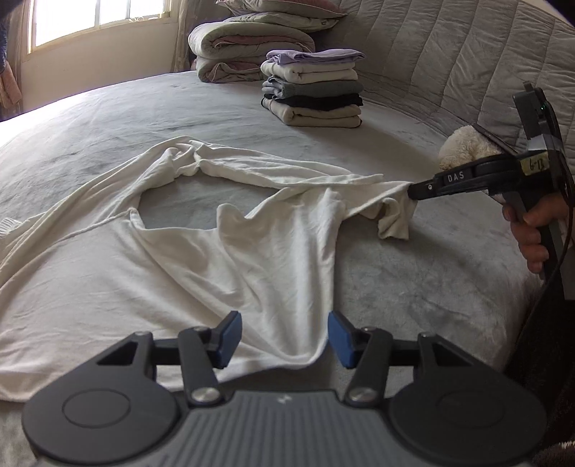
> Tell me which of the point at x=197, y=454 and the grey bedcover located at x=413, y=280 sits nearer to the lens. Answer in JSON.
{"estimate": "point at x=197, y=454"}
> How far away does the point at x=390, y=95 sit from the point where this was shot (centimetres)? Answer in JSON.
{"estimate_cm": 78.8}
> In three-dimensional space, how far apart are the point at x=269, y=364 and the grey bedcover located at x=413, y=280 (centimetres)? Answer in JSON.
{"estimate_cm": 16.4}
